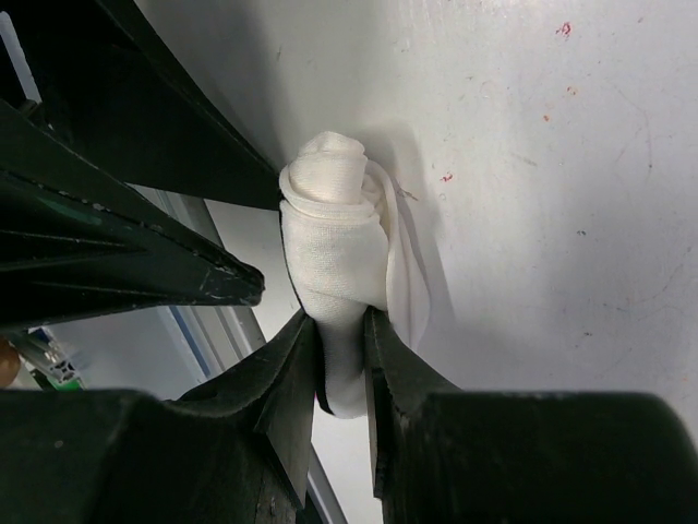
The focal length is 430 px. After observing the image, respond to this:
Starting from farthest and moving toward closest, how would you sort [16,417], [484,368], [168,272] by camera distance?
1. [484,368]
2. [168,272]
3. [16,417]

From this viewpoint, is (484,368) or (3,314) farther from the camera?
(484,368)

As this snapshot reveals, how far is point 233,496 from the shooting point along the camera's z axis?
0.055 meters

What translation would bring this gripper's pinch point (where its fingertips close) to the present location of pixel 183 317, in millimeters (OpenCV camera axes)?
(-105, 18, 121)

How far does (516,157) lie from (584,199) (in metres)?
0.018

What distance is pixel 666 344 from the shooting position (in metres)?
0.102

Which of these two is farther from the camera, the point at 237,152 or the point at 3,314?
the point at 237,152

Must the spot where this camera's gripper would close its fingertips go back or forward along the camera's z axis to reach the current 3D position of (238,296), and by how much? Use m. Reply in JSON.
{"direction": "back", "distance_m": 0.020}

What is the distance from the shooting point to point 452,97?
10.5 centimetres

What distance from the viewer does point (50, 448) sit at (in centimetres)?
3.1

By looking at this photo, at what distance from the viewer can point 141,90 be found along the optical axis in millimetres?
126

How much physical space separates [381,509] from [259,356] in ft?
0.152

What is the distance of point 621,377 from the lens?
0.371 ft

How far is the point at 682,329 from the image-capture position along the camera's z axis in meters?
0.098

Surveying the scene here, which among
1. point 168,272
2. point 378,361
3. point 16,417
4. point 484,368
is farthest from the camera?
point 484,368

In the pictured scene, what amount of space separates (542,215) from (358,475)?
188mm

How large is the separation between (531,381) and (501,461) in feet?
0.369

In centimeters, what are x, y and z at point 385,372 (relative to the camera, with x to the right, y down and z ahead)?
(0.6, 2.3, 8.7)

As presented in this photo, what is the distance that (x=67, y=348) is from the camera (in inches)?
20.20

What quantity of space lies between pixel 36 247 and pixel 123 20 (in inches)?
2.54

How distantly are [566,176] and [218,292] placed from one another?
0.097 metres

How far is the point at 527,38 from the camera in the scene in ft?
0.294

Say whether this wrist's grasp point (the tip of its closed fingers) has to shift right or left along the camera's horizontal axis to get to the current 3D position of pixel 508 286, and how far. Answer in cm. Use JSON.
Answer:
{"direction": "right", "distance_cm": 4.8}

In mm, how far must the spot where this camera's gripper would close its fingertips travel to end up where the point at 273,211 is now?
51

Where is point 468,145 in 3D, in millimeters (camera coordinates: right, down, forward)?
(28, -29, 109)

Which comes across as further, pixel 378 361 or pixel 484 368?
pixel 484 368

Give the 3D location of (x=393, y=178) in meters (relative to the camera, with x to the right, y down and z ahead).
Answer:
(0.010, -0.024, 0.127)
